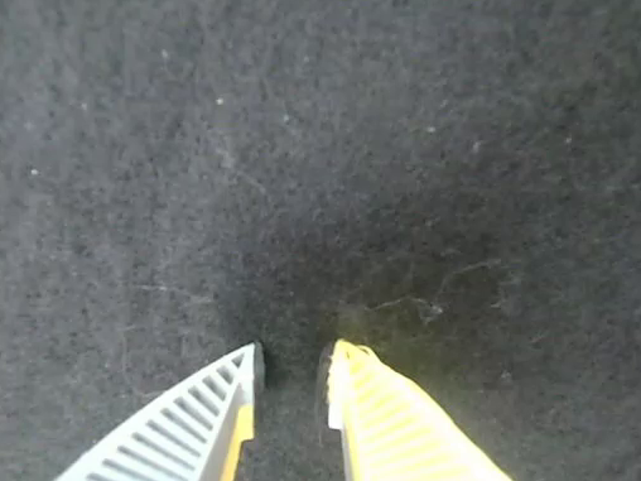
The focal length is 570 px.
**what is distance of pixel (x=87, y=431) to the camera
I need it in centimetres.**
Its depth is about 15.2 cm.

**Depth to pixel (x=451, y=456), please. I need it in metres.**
Roughly 0.085 m.

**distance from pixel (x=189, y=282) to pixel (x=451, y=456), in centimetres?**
Around 7.0 cm.

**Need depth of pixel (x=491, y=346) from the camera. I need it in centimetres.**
Estimated at 13.8 cm.

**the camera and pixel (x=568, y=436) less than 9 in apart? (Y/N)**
Y

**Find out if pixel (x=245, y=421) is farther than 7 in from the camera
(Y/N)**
N

